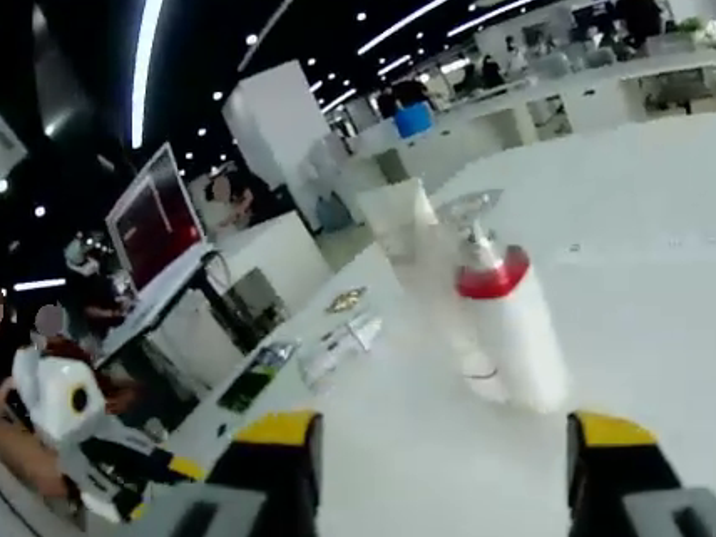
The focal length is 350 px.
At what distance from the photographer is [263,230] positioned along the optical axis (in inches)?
89.97

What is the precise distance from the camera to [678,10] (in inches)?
95.21

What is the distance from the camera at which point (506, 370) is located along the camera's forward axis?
0.652ft

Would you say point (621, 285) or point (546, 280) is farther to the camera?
point (546, 280)

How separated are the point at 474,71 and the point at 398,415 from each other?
5.45 metres

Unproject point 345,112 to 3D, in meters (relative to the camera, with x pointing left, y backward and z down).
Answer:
(0.273, -4.906, -2.305)

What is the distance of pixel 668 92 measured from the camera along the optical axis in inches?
67.93

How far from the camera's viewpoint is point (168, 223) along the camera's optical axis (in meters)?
0.70

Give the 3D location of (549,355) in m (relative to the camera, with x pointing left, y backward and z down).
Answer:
(-0.117, -0.190, 0.056)

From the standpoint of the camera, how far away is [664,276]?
23.3cm

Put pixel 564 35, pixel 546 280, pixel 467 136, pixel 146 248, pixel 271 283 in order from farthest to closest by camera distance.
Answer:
pixel 564 35, pixel 467 136, pixel 271 283, pixel 146 248, pixel 546 280

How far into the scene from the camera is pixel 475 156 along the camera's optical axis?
2.55m

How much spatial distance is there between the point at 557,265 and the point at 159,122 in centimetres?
547.4

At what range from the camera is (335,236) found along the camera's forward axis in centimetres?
447.8

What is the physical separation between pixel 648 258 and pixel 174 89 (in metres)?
5.01

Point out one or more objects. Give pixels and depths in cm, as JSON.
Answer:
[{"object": "bottle", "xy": [506, 315], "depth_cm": 17.4}, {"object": "tube", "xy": [397, 223], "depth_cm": 20.8}]

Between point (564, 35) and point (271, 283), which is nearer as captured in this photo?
point (271, 283)

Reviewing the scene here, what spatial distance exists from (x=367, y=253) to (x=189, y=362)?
1.46 metres
